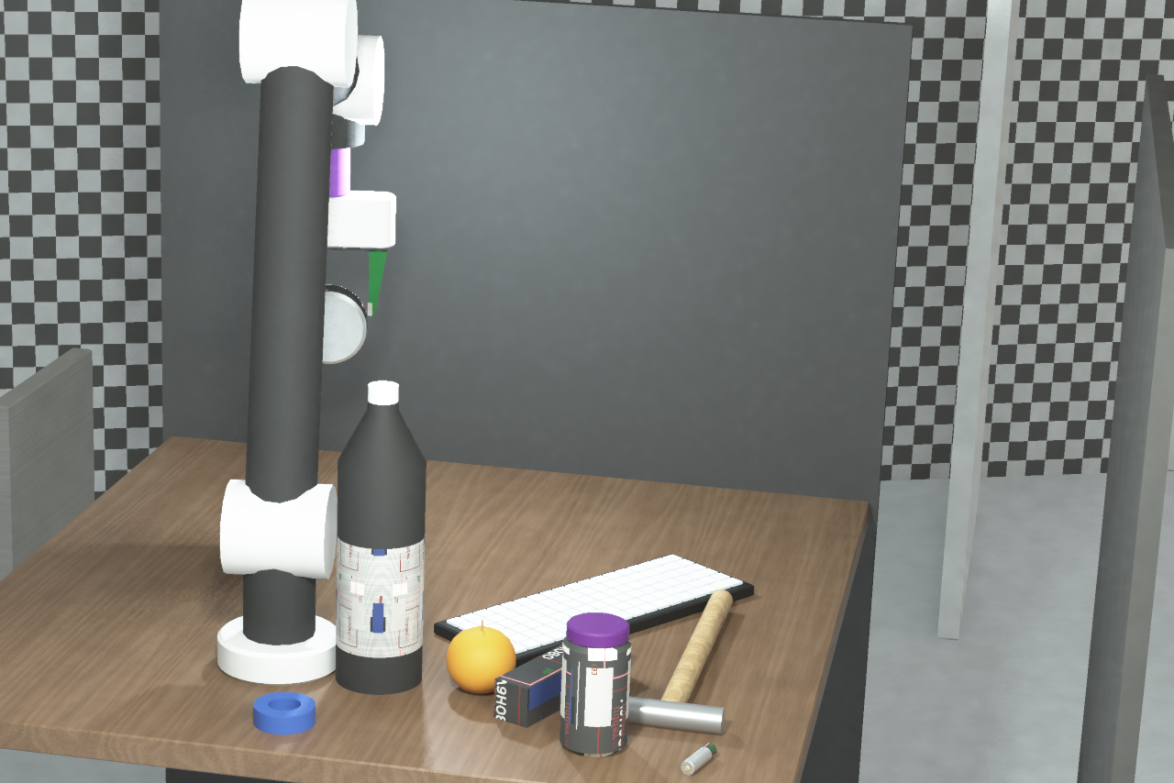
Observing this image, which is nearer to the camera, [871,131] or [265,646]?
[265,646]

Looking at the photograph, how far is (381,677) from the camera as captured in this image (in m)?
2.611

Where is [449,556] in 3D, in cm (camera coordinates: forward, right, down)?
(301.1, -15.8, 19.1)

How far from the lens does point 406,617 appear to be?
2605 millimetres

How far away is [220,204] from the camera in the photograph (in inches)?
130.49

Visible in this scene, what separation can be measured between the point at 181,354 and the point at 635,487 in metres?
0.619

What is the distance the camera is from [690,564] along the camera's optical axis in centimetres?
296.9

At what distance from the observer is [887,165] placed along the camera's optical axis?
10.309 feet

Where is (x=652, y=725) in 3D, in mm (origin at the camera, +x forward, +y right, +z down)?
(2559, 64, 328)

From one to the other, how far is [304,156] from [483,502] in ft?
2.412

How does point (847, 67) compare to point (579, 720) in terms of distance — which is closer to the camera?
point (579, 720)

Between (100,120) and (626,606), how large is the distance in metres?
2.254

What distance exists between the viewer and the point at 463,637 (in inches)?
102.83

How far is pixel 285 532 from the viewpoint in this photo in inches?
102.20

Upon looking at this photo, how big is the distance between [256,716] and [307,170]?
1.768 feet

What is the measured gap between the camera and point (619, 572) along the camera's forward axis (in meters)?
2.933

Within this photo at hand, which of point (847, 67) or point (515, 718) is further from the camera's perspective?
point (847, 67)
